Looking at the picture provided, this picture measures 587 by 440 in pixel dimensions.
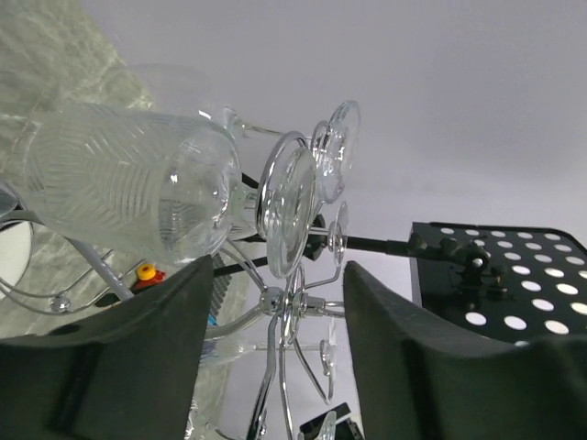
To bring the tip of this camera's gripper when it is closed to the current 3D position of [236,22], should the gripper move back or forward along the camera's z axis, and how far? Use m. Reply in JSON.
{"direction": "forward", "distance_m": 0.279}

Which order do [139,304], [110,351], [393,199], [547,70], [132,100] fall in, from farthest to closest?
[393,199] → [132,100] → [547,70] → [139,304] → [110,351]

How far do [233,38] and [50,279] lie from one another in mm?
371

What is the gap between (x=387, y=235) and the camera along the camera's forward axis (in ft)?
3.325

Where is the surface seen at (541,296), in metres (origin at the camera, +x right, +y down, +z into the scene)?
(0.325, 0.097, 0.463)

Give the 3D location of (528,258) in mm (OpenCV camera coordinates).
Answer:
(370, 56, 556)

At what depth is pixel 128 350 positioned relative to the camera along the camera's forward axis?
7.3 centimetres

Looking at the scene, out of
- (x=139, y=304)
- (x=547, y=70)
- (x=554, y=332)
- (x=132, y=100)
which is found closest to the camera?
(x=139, y=304)

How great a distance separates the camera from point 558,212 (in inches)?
28.85

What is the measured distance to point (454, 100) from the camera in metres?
0.500

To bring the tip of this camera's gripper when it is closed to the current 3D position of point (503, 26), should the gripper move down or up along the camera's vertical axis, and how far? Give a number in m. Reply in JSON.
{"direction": "up", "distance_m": 0.231}

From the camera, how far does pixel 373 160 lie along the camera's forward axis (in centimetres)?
67.9

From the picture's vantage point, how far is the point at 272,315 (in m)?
0.238

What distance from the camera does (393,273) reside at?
1.103m

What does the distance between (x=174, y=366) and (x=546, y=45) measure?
49.8 cm

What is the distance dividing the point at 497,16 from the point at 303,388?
97.1cm

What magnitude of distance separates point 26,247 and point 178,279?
1.223ft

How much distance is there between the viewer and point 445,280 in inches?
19.95

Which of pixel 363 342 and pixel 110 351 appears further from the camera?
pixel 363 342

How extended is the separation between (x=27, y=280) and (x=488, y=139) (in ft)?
2.163

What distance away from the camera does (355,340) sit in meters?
0.115

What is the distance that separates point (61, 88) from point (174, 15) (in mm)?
158

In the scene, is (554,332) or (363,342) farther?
(554,332)

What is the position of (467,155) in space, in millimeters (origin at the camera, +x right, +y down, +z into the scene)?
(300, -115, 613)

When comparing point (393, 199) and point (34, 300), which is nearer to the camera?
point (34, 300)

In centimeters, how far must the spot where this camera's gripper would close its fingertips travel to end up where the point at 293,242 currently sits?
1.4

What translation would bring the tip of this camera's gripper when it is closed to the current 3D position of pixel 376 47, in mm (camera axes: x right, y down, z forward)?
(109, -232, 287)
